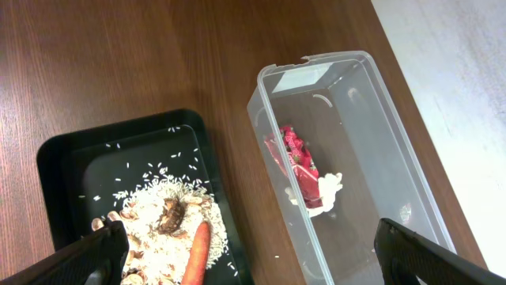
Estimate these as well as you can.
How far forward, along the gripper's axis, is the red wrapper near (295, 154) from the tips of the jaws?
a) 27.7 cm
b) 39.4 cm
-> a)
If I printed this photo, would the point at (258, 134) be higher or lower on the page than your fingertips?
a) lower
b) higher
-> b)
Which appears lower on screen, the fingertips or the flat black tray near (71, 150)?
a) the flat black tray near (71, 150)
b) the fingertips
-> b)
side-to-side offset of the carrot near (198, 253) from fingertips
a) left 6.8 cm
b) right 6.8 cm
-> a)
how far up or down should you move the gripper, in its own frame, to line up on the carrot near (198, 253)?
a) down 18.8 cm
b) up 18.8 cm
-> a)
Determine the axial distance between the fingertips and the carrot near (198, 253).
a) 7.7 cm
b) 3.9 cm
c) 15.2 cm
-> c)
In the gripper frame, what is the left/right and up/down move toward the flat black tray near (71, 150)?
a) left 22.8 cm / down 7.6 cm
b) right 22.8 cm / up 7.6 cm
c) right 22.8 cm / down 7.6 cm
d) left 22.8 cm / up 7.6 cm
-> a)
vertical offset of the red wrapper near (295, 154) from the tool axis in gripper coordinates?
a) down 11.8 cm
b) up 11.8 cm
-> a)
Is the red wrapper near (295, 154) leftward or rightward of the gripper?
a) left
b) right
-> b)
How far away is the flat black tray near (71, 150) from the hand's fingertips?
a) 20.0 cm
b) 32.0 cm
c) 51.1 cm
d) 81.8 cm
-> b)
